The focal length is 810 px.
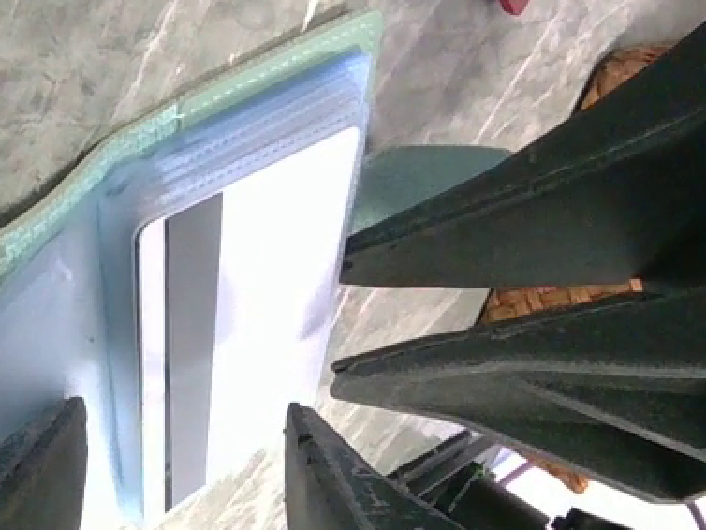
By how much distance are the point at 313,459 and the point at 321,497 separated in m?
0.012

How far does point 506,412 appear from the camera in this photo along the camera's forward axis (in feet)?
0.592

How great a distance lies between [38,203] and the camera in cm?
12.1

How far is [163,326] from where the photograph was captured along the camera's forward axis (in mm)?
137

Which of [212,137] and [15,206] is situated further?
[212,137]

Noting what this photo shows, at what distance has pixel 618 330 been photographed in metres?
0.148

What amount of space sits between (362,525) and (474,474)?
0.453 metres

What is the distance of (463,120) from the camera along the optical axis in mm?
261

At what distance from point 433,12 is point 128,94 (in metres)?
0.101

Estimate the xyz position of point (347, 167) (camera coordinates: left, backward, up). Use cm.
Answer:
(0.2, -15.8, 1.8)

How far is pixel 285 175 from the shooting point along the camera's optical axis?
0.143m

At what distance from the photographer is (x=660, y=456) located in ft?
0.597

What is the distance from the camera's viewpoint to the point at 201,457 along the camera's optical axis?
17.2 cm

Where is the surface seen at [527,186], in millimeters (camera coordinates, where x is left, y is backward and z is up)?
(-33, -169, 15)

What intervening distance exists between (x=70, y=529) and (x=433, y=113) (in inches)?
6.34

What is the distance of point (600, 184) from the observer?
168 millimetres

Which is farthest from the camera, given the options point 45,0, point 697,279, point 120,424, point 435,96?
point 435,96

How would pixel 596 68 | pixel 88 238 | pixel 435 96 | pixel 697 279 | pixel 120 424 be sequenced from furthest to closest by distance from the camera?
pixel 596 68, pixel 435 96, pixel 697 279, pixel 120 424, pixel 88 238

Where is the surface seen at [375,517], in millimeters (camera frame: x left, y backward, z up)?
(-2, -90, -28)

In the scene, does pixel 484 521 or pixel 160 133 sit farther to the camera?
pixel 484 521

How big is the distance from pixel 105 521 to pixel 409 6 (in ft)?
0.465

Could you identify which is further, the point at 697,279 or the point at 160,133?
the point at 697,279

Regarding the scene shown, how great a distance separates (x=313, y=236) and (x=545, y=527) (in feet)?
1.321
